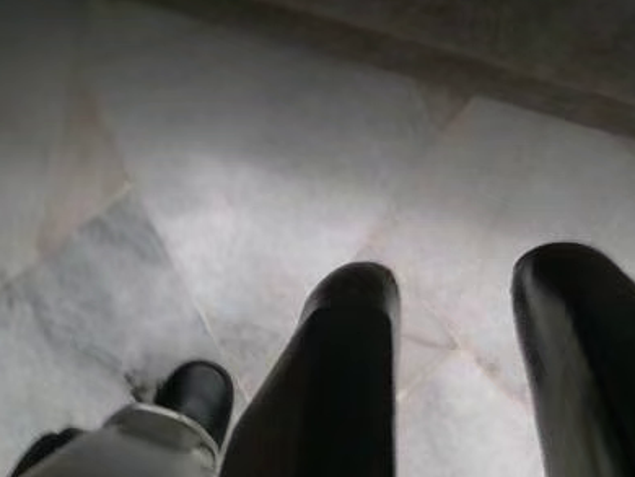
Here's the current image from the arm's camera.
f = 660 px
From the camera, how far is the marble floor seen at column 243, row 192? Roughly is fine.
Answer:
64 centimetres
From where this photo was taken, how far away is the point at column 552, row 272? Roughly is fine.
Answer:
9 centimetres
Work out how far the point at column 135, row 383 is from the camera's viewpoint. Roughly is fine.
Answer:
63 centimetres
